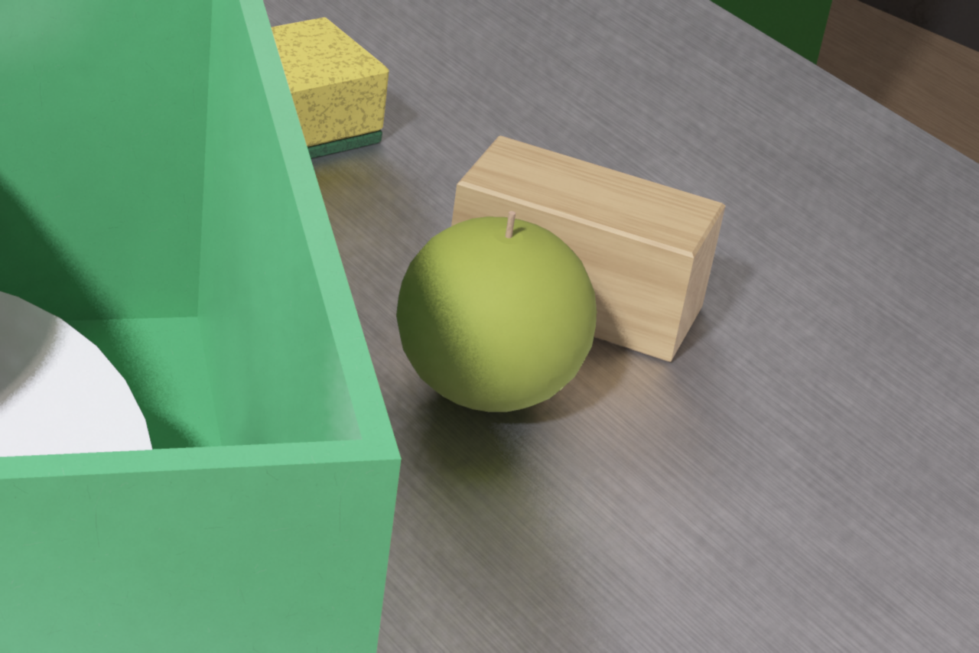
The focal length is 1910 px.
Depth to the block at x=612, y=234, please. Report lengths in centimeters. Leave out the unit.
74.6
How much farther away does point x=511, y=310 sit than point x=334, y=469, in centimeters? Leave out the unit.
25.9
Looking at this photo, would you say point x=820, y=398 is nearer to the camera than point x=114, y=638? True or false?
False
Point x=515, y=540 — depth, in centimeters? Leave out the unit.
66.7
